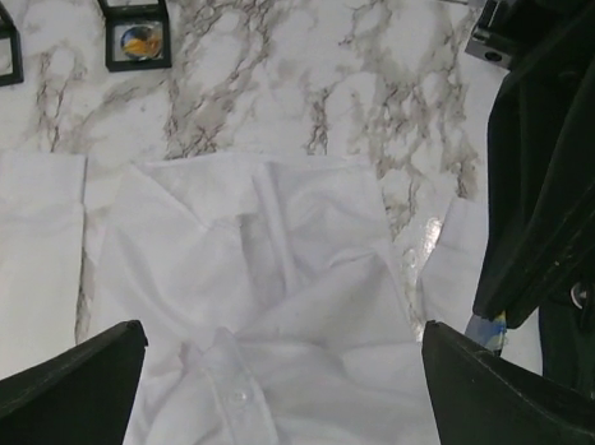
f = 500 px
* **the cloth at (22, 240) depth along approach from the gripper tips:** 24 cm
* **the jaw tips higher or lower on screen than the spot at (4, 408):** higher
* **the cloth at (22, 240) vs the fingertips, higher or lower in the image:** higher
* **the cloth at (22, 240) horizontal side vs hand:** left
